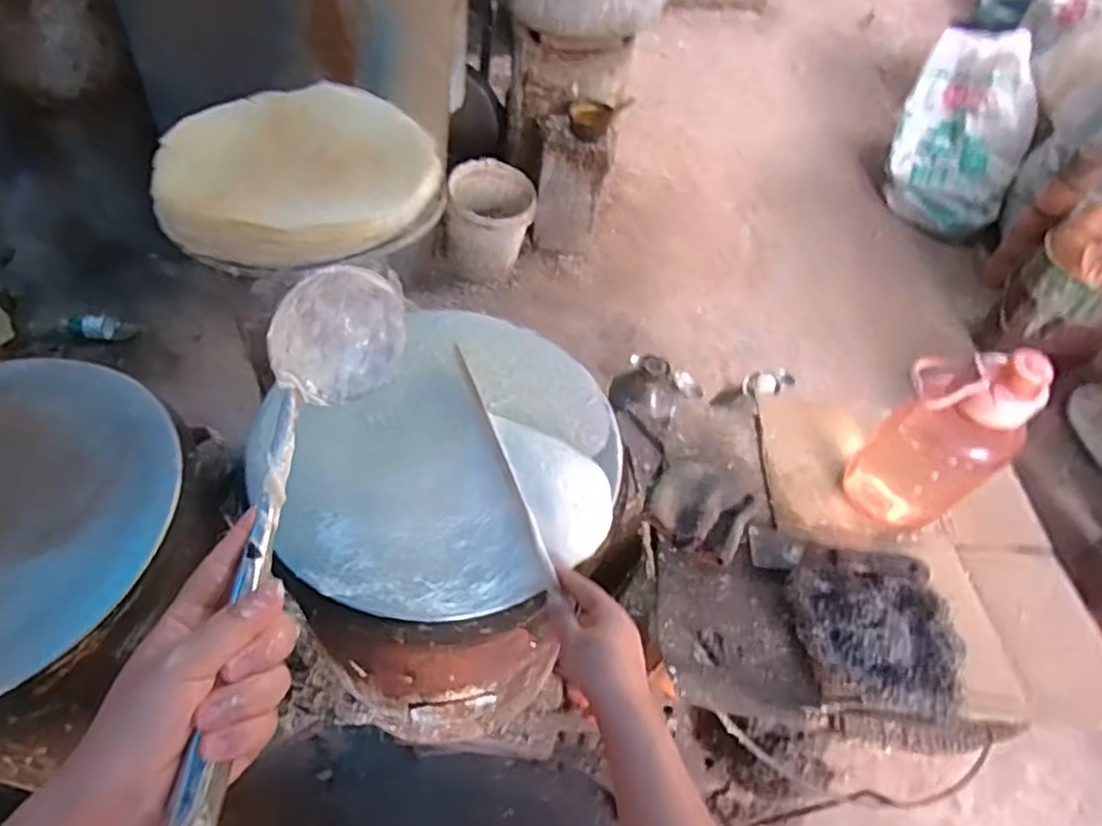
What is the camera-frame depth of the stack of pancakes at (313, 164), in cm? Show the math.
Opposite edges: (151, 201), (438, 153)
Physical size parallel to the image plane ≈ 39.6 cm
Size in pixels = √((438 - 151)² + (201 - 153)²) = 291 px
Focal length ≈ 670 px
Depth = focal length × physical size / size in pixels = 670 × 39.6 / 291 = 91.2 cm
